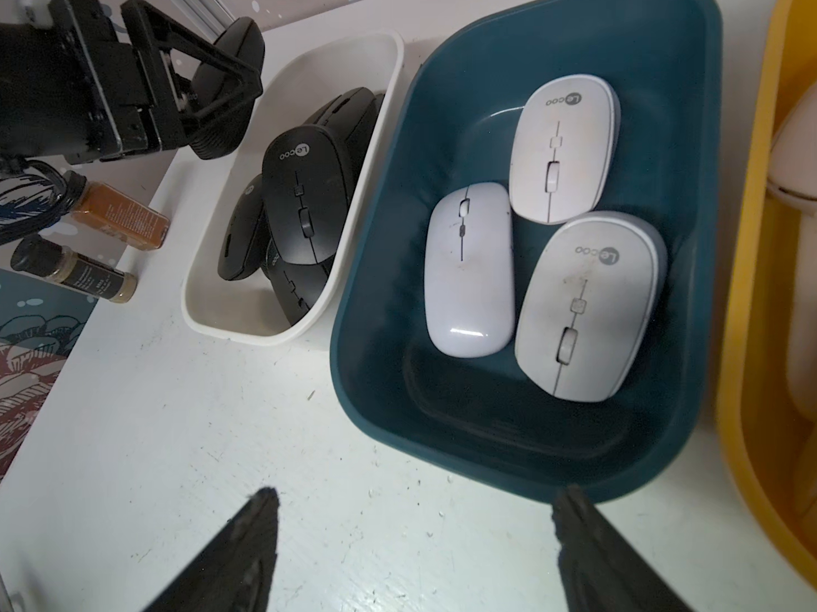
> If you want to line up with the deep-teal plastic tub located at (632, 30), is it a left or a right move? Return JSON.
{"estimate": "right"}
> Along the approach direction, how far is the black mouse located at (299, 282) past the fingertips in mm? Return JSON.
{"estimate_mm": 172}
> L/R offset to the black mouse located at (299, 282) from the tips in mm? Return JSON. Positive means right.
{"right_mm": -83}
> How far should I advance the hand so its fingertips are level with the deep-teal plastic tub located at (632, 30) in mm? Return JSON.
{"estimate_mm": 179}
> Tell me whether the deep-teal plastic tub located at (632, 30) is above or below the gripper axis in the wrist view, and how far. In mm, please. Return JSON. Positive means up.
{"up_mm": 117}
